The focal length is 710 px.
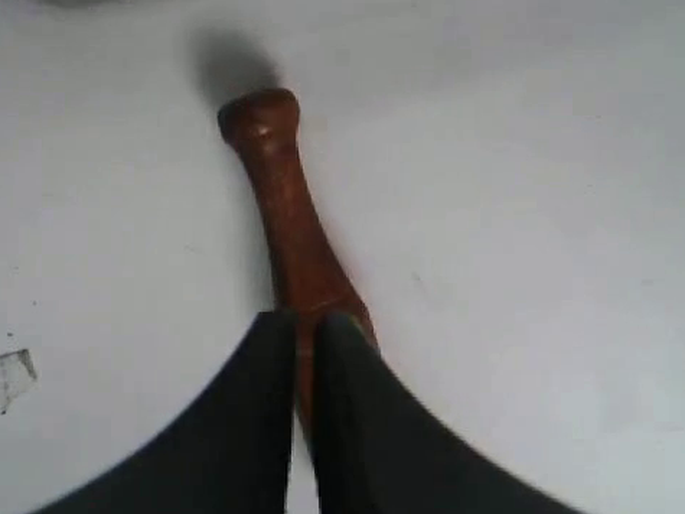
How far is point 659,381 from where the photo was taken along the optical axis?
251mm

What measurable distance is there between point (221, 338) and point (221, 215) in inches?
1.66

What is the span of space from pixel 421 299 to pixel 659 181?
0.265 ft

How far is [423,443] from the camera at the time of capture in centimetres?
7.9

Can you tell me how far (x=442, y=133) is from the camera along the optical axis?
21.7 cm

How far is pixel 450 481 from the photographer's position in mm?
70

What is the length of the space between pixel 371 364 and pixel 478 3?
5.59 inches

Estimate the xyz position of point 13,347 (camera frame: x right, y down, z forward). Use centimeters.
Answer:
(-10.7, 2.9, 22.9)

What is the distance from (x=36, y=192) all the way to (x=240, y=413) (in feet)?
0.519

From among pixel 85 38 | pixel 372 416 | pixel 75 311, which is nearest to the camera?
pixel 372 416

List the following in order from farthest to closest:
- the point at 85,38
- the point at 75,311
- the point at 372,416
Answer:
the point at 75,311, the point at 85,38, the point at 372,416

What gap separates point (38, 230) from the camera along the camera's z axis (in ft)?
0.715

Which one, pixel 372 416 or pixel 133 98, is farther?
pixel 133 98

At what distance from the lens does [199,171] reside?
21.5 centimetres

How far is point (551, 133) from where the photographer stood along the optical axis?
0.717 ft

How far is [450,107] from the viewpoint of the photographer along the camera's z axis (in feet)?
0.704

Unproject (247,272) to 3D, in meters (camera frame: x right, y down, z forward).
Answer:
(-0.031, 0.005, 0.227)

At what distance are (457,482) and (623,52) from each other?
0.178 metres

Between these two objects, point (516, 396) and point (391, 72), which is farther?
point (516, 396)

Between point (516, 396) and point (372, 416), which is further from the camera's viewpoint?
point (516, 396)

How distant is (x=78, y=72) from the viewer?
204 mm

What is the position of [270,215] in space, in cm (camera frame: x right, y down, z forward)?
(-2.1, -1.2, 20.9)

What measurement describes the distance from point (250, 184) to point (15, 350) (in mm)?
95
